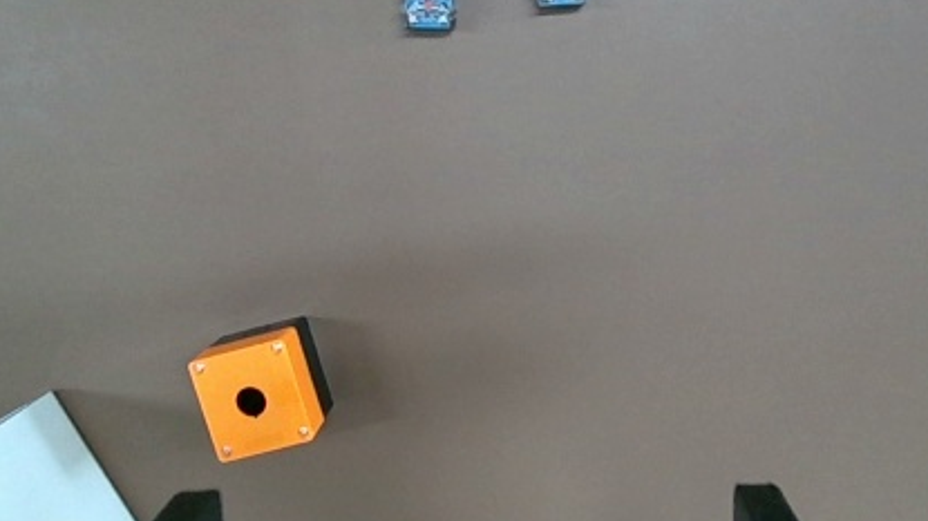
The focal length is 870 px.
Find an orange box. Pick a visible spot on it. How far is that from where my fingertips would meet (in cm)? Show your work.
Where the fingertips would meet: at (480, 501), depth: about 16.4 cm
Orange box: at (260, 385), depth: about 61.4 cm
Ahead = object depth - fingertip depth = 61.4 - 16.4 = 45.0 cm
Right of the fingertips: about -18.6 cm
Down from the fingertips: about 8.2 cm
Straight-line distance = sqrt(ahead^2 + right^2 + down^2) = sqrt(45.0^2 + (-18.6)^2 + 8.2^2) = 49.4 cm
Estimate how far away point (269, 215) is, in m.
0.663
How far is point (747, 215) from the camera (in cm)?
66.2
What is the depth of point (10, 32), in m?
0.647
